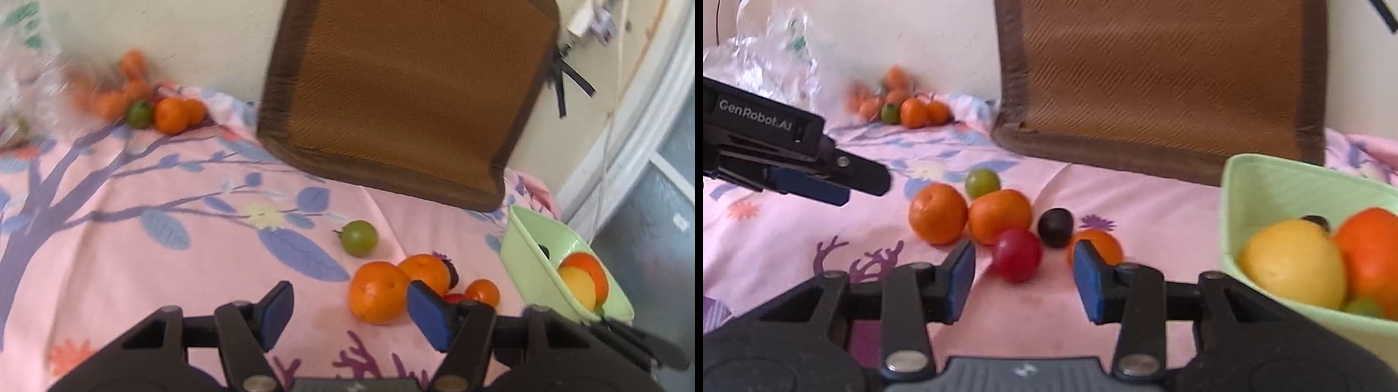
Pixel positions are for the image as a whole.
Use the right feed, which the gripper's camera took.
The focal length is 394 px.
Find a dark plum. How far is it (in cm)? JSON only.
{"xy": [1054, 226], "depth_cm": 23.8}
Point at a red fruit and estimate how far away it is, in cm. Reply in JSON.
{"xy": [1016, 254], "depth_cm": 20.6}
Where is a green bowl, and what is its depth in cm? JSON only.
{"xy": [1294, 182], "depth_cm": 23.5}
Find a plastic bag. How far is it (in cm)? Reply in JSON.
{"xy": [763, 55], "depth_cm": 46.7}
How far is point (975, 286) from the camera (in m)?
0.205
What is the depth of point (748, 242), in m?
0.228
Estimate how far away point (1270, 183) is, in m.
0.243
